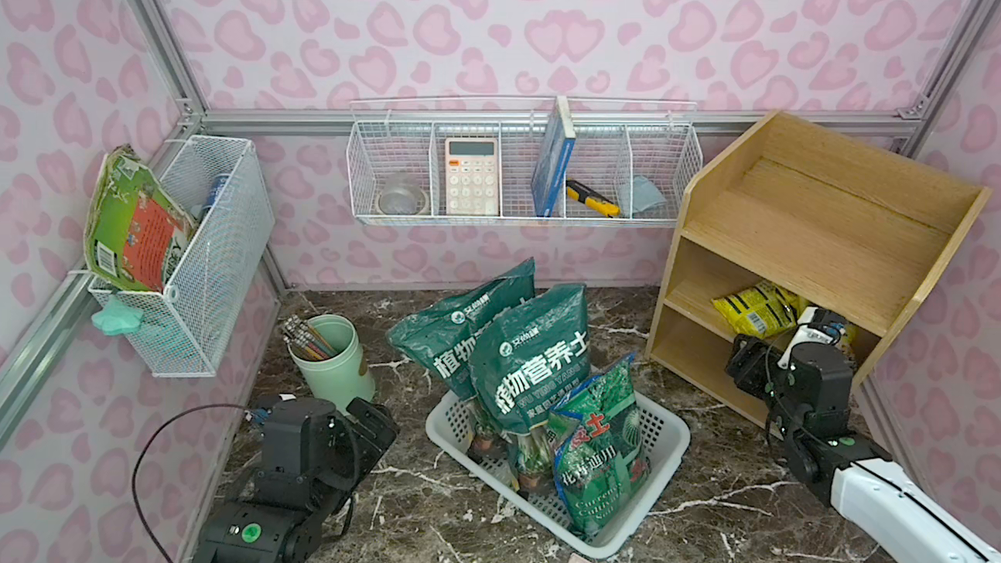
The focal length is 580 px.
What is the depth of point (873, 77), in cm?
93.7
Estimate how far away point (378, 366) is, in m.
1.108
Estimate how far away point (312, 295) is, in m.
1.246
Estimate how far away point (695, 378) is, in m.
1.065
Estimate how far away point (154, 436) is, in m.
0.577
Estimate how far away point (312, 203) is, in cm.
111.4
